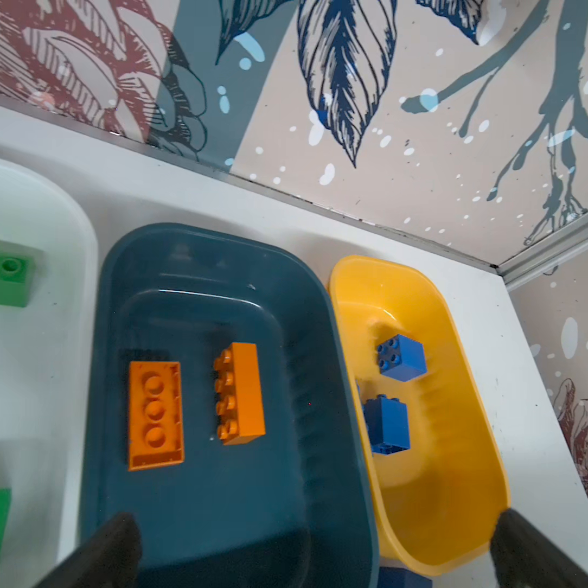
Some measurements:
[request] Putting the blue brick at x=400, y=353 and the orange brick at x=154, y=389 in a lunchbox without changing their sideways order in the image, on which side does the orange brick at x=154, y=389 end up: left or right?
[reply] Left.
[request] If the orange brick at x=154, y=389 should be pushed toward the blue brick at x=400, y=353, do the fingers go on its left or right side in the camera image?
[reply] Left.
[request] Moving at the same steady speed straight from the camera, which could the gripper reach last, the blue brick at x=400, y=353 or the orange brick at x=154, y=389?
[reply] The blue brick.
